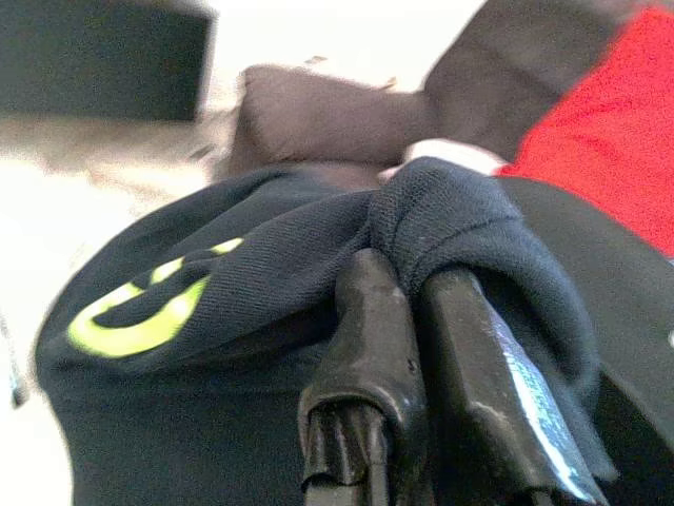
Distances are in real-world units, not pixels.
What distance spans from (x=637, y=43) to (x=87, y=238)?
1290mm

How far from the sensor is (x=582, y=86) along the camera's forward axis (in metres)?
0.84

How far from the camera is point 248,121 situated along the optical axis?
0.93m

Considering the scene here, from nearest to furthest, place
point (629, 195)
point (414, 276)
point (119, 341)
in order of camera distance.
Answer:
1. point (414, 276)
2. point (119, 341)
3. point (629, 195)

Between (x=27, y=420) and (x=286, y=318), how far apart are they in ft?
2.89

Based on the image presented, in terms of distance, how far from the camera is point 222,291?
0.333 feet

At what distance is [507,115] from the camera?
98.0 centimetres

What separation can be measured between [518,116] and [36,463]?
116.0 cm

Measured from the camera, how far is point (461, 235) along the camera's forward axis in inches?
3.37

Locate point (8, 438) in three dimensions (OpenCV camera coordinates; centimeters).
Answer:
(-55.8, 32.0, 71.7)

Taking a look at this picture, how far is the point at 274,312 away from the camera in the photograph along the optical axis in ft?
0.33

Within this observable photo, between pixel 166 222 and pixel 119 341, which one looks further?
pixel 166 222

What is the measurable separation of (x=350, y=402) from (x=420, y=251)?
0.04 metres

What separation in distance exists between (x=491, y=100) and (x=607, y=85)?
251 millimetres

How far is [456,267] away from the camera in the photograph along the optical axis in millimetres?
83

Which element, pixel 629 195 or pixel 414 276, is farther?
pixel 629 195

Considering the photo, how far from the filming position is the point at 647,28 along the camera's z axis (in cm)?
80.5

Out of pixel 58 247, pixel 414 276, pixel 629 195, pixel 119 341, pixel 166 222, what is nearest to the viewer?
pixel 414 276

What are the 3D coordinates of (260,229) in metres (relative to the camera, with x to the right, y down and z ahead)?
(-0.021, -0.005, 0.114)

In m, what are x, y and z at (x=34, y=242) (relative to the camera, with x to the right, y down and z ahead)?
(-0.720, -0.016, 0.998)

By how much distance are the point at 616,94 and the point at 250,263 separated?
3.113ft

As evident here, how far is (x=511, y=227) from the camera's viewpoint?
9.0 cm

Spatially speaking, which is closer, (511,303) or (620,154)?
(511,303)
